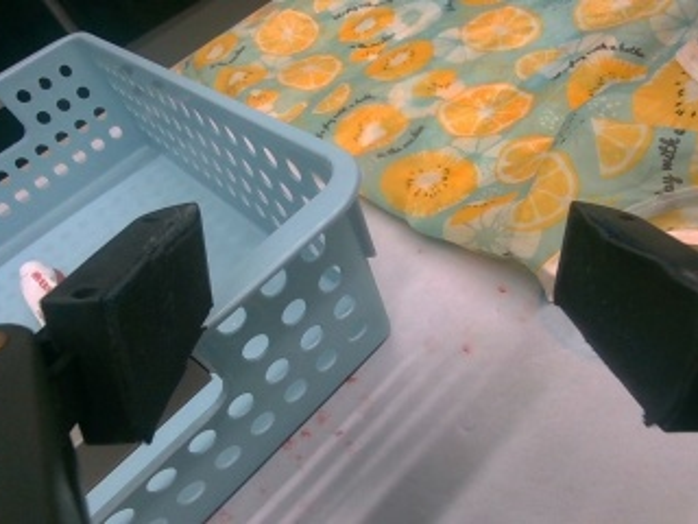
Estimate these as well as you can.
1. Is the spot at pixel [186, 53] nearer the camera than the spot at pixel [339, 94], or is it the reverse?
The spot at pixel [339, 94].
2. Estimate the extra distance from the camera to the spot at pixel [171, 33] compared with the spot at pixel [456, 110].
Around 132.3 centimetres.
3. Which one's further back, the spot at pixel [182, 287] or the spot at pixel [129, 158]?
The spot at pixel [129, 158].
